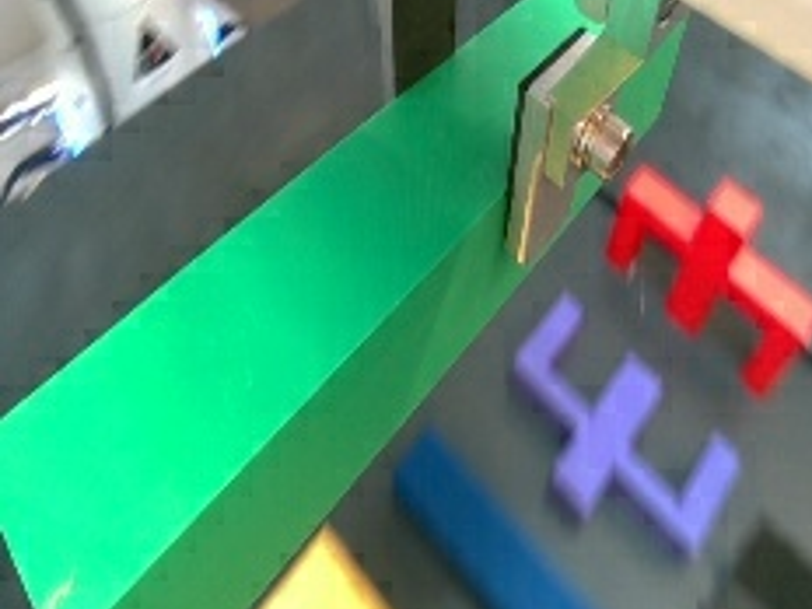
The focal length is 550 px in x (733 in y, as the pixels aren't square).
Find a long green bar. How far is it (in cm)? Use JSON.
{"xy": [152, 491], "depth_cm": 8.9}
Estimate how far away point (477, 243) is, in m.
0.127
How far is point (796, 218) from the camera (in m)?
0.461
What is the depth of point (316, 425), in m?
0.105
